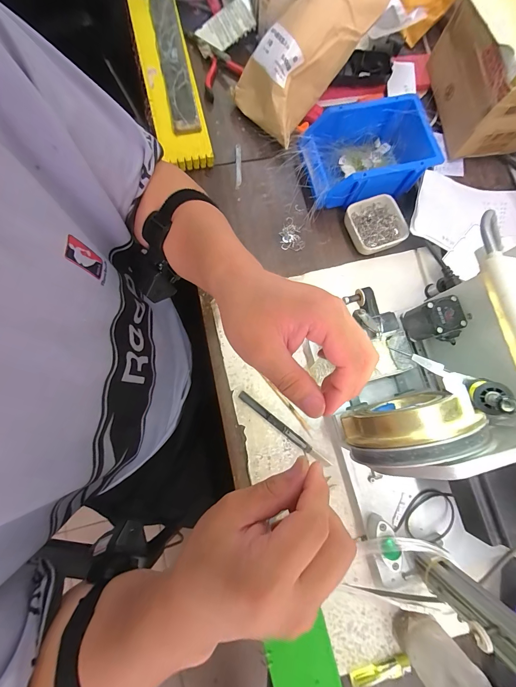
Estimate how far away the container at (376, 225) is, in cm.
46.2
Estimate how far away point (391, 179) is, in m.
0.42
